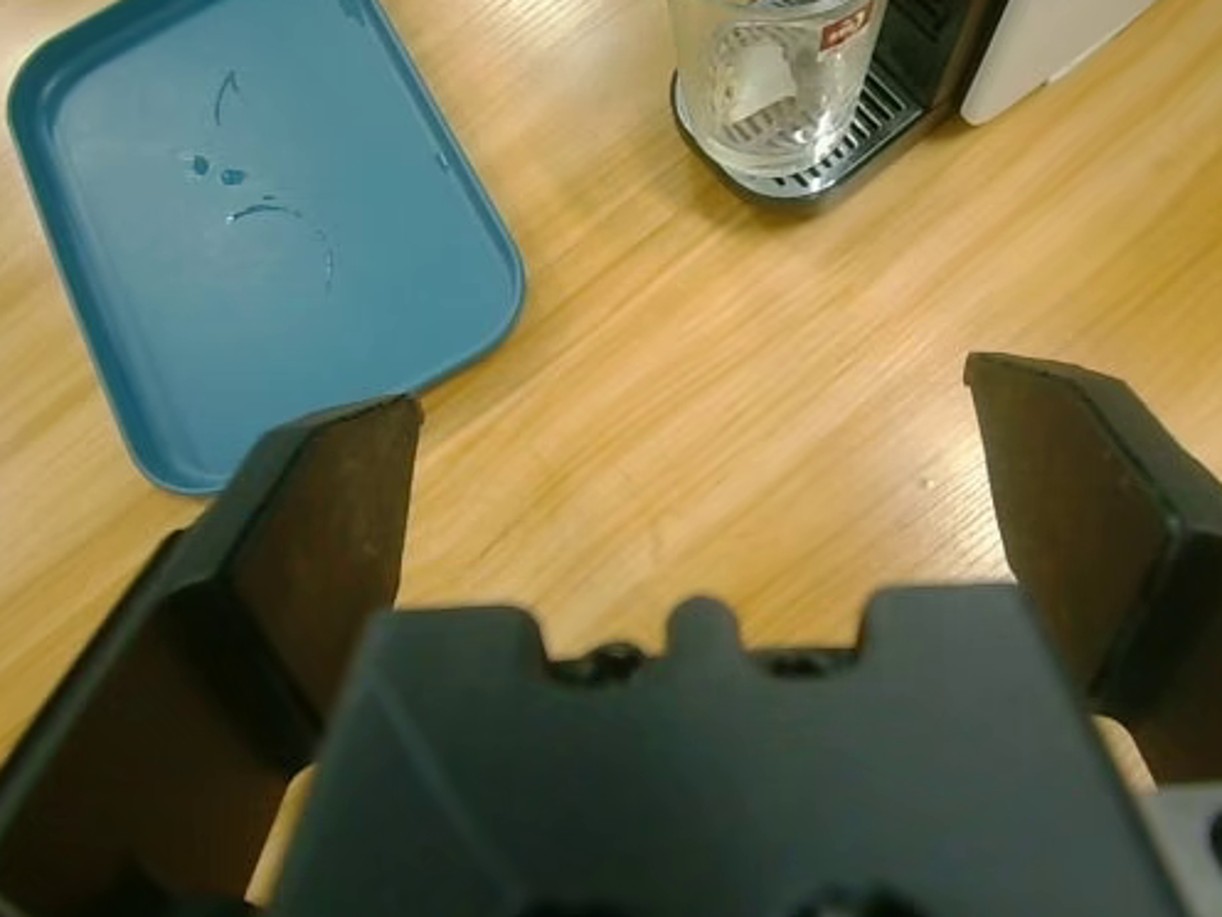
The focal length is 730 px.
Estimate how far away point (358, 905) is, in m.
0.041
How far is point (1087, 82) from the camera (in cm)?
30.6
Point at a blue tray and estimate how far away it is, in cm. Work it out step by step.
Location: (259, 208)
Endpoints: (68, 300), (435, 108)
Size in pixels = √((435 − 68)² + (300 − 108)²) = 414 px
Real size ≈ 17.1 cm
Distance = focal length × real size ÷ size in pixels = 730 × 17.1 ÷ 414 = 30.2 cm
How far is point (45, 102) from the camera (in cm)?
32.8
